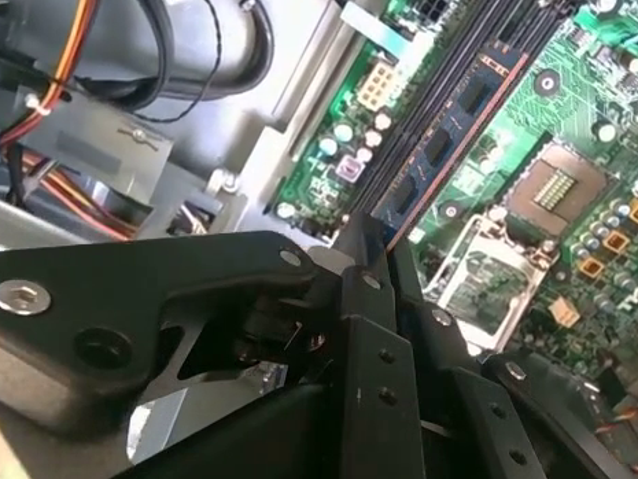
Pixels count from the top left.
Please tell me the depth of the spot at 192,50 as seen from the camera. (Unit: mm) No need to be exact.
around 262 millimeters

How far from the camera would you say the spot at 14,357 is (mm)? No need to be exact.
around 64 millimeters

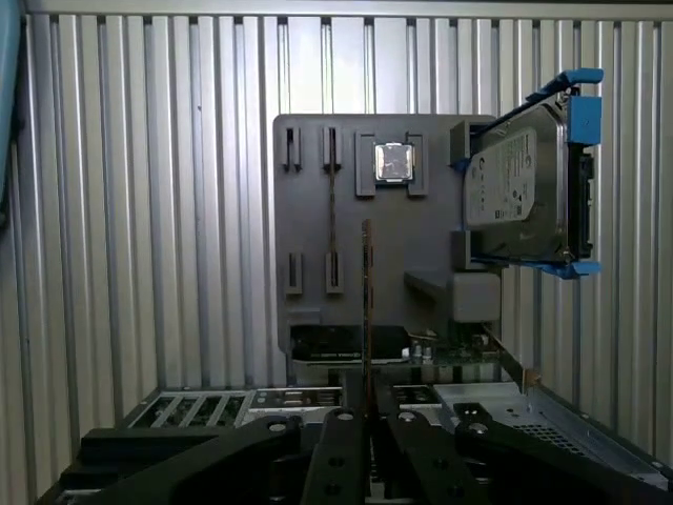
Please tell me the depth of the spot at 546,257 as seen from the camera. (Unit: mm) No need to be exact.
around 253 millimeters

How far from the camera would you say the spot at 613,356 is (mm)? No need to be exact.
around 405 millimeters

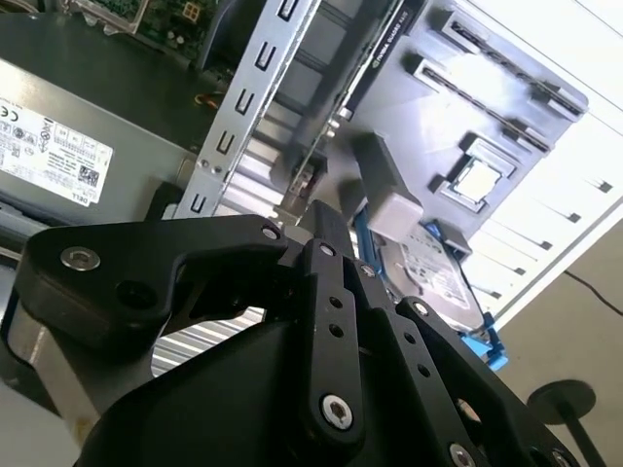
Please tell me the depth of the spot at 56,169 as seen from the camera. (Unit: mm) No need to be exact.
around 210 millimeters

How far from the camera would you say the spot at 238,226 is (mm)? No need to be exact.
around 108 millimeters

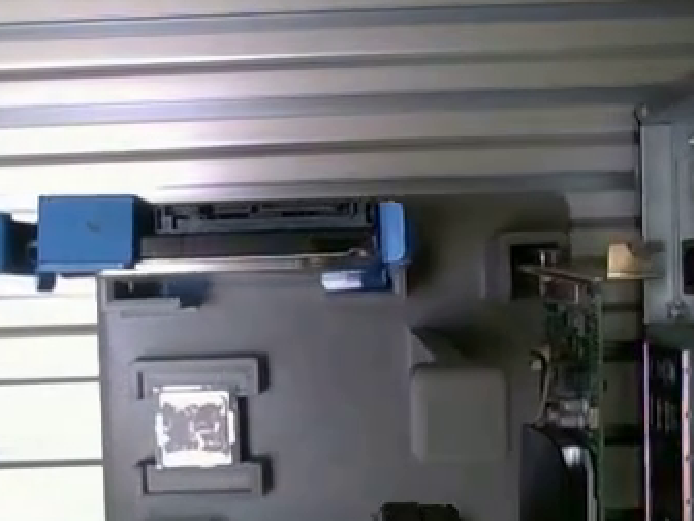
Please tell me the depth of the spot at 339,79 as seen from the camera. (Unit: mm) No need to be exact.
around 379 millimeters

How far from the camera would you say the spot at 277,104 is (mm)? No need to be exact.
around 379 millimeters

